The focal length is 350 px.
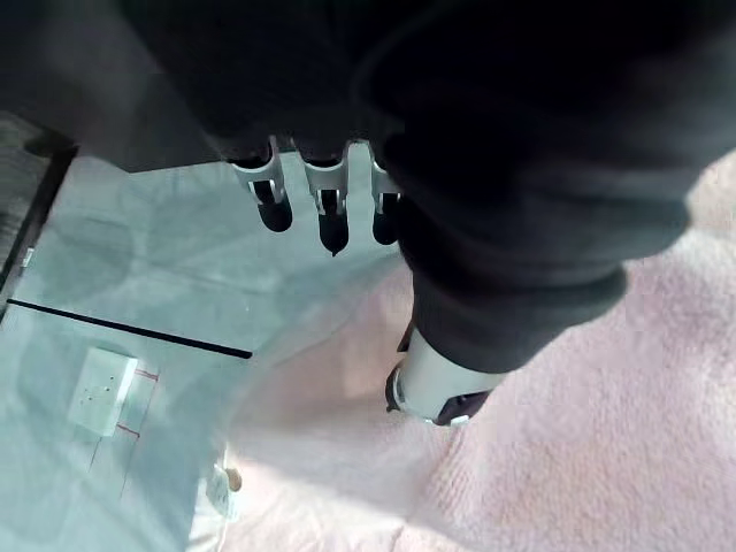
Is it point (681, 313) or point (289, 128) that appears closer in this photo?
point (289, 128)

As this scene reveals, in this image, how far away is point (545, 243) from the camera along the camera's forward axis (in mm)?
60

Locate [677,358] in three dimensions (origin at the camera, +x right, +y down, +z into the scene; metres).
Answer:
(0.185, 0.044, 0.215)

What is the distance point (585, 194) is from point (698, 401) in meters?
0.24

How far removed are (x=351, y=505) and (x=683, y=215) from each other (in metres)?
0.27

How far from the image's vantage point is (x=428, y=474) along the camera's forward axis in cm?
24.7

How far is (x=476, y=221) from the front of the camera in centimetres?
6.1

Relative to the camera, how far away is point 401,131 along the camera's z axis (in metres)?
0.06

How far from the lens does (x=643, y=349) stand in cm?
22.3

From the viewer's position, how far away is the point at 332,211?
6.68 inches

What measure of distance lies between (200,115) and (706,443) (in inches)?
11.29

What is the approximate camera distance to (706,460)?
0.20 m

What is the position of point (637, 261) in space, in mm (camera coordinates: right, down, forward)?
(176, -17, 236)

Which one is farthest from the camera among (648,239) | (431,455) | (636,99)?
(431,455)

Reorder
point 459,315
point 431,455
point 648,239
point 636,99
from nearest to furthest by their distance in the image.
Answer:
1. point 636,99
2. point 648,239
3. point 459,315
4. point 431,455

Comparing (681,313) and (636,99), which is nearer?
(636,99)

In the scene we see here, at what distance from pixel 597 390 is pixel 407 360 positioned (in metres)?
0.15

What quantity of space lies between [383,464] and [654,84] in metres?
0.26

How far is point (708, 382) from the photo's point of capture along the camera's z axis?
0.21m

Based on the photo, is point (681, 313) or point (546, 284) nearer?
point (546, 284)

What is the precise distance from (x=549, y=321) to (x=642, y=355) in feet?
0.64

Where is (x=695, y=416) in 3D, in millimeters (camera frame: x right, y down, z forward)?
(187, 76, 204)

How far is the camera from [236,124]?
6.2 cm
